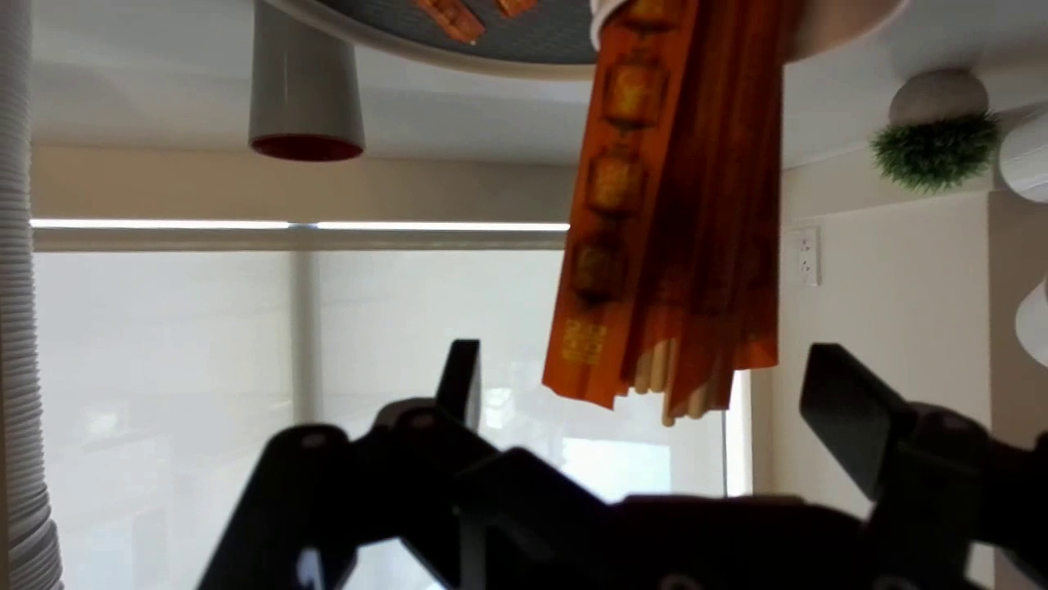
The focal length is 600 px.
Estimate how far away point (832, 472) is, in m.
1.137
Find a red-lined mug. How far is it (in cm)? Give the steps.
Location: (307, 83)
Endpoints: (252, 79), (358, 84)
Size in pixels = sqrt((358 - 252)**2 + (84 - 79)**2) = 106 px
True size ~ 7.6 cm
Distance from the camera = focal length * true size / size in pixels = 600 * 7.6 / 106 = 43.0 cm
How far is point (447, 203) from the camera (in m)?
1.047
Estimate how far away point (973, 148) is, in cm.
62.6
